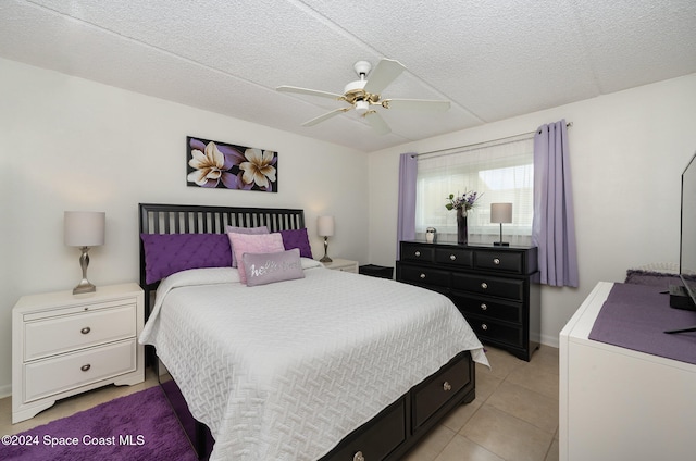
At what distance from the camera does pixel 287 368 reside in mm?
1080

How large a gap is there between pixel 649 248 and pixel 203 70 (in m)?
3.94

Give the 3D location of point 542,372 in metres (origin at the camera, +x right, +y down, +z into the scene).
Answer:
(1.67, 1.22, 2.46)

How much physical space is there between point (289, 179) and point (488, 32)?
2615 millimetres

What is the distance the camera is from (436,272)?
10.9ft

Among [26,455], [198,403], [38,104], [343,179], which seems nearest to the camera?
[198,403]

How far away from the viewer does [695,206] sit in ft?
4.44

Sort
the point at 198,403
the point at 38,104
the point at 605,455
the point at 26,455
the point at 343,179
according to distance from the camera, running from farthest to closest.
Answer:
the point at 343,179, the point at 38,104, the point at 26,455, the point at 198,403, the point at 605,455

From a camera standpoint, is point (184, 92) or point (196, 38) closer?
point (196, 38)

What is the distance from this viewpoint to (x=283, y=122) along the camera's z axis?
3.34 m

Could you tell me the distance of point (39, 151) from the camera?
7.16ft

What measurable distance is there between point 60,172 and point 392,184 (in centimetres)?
369

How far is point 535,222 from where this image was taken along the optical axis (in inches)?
119

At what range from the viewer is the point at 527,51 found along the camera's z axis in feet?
6.36

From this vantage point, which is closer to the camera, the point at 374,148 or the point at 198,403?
the point at 198,403

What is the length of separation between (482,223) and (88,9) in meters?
3.77

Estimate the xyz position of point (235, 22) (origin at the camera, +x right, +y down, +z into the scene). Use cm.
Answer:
(-65, -121, 166)

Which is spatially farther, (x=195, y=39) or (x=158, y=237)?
(x=158, y=237)

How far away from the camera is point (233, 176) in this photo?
319 centimetres

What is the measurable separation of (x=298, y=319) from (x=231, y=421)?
1.84 ft

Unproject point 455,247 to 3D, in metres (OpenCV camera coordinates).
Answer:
(1.18, 0.19, 3.16)

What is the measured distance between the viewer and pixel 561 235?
2.81 meters

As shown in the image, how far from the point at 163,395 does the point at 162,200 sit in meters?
1.70
